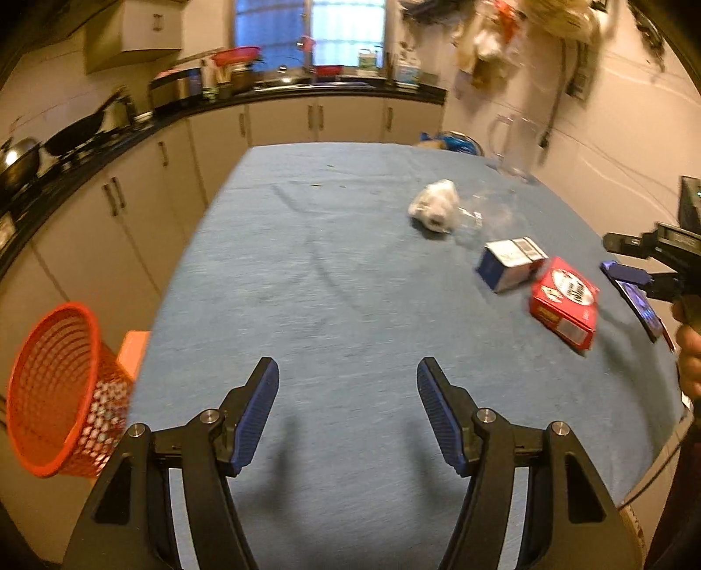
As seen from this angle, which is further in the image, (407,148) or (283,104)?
(283,104)

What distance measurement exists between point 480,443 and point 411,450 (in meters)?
0.09

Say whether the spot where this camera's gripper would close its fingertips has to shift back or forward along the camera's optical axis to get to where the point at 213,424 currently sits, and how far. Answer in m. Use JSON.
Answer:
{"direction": "back", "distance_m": 0.062}

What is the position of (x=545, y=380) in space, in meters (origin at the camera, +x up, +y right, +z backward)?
(-0.073, 0.162, -0.169)

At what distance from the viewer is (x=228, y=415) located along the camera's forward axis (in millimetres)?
75

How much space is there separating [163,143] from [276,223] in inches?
46.01

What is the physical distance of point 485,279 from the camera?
0.24 m

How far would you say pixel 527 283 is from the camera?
0.25m

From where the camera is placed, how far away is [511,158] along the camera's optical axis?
1.534 ft

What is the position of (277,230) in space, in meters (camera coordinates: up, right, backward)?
(0.068, -0.079, -0.284)

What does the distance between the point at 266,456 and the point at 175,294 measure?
0.544 ft

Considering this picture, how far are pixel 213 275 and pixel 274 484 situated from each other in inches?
7.40

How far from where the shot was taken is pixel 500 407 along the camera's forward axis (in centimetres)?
15.7

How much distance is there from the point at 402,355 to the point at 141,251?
112.9 centimetres

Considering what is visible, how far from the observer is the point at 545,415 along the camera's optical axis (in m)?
0.15

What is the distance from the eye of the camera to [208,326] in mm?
191

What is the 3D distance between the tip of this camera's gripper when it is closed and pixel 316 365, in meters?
0.05

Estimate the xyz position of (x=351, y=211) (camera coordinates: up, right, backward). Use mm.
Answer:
(100, 3, -320)

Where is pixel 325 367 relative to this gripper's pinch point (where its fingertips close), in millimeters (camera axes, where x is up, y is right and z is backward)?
(-16, -15, -46)

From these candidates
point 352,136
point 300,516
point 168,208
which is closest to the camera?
point 300,516

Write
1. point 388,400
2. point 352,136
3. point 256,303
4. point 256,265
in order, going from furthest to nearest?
point 352,136, point 256,265, point 256,303, point 388,400

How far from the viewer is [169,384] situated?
0.15m

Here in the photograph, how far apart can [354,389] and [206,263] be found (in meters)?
0.19

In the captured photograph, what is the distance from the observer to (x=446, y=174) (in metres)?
0.44

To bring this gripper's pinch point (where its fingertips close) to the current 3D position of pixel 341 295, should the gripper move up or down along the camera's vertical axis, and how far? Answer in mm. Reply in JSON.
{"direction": "up", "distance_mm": 32}

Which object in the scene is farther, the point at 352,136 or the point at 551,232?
the point at 352,136

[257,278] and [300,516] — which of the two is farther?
[257,278]
